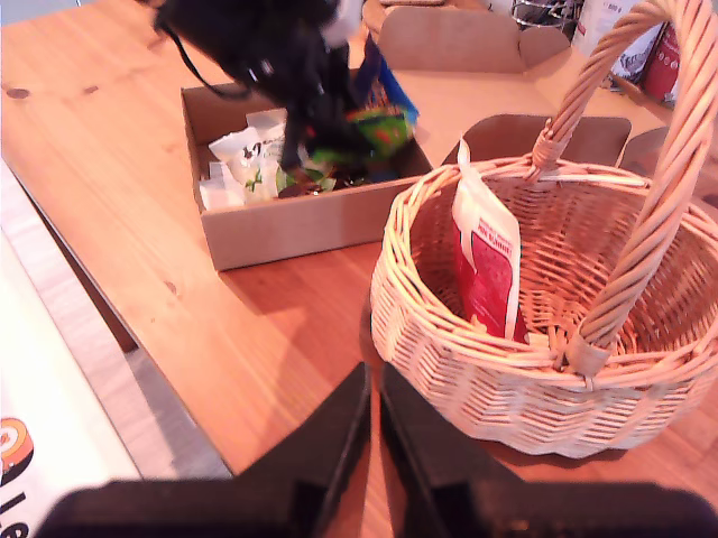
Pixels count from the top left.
Measured from the camera, the closer of point (106, 370) and the woven basket @ (471, 371) is the woven basket @ (471, 371).
From the viewpoint of this photo, point (162, 432) is 1169 mm away.
The actual distance between the woven basket @ (471, 371) and point (106, 370) is close to 1240 mm.
The straight-line distance between point (162, 432) and point (97, 437) is 928 mm.
Point (611, 232) is at a depth of 380 mm.
In this image, the depth of point (324, 517) is roughly 71 mm.
From the viewpoint of this photo, point (97, 437) is 328 mm away.
